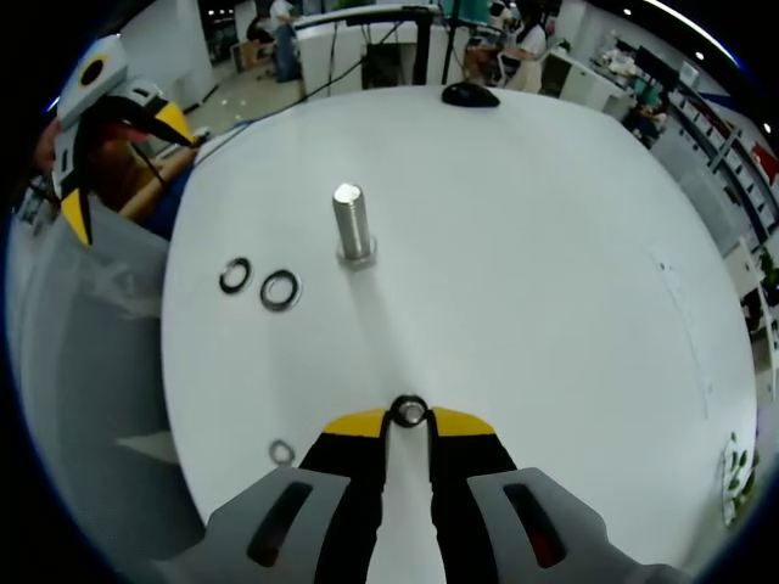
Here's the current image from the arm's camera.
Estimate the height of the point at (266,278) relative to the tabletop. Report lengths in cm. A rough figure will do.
0

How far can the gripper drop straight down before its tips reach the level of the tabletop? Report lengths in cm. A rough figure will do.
3

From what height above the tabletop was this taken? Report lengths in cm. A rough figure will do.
17

